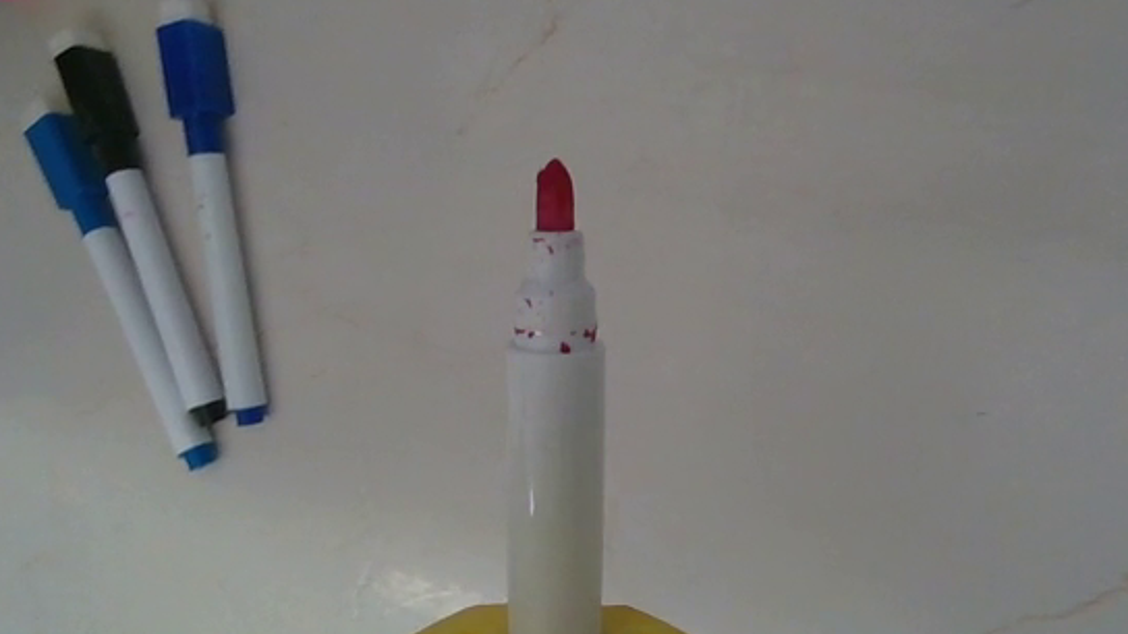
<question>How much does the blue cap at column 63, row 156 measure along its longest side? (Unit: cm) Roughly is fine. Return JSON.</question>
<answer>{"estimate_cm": 3}</answer>
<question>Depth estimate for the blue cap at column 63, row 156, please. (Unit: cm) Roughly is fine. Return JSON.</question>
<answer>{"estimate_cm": 22}</answer>
